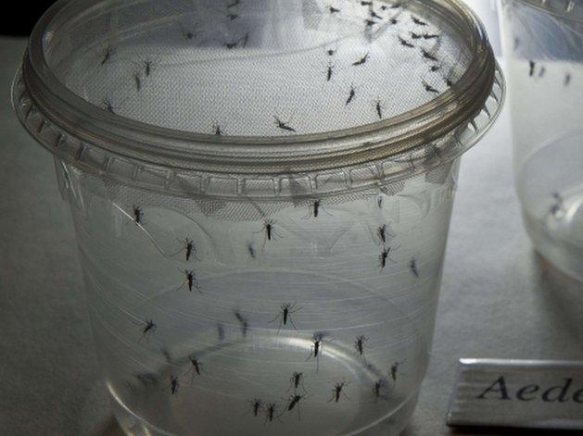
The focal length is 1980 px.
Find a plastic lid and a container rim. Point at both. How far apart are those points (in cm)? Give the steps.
Plastic lid: at (258, 75), depth ~ 49.0 cm
Container rim: at (257, 155), depth ~ 42.8 cm
Offset in the image plane ~ 2.1 cm
Depth offset = 49.0 - 42.8 = 6.2 cm
Straight-line distance = sqrt(offset in the image plane**2 + depth offset**2) = sqrt(2.1**2 + 6.2**2) = 6.5 cm
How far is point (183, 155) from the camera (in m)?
0.429
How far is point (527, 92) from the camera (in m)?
0.562
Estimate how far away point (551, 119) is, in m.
0.568
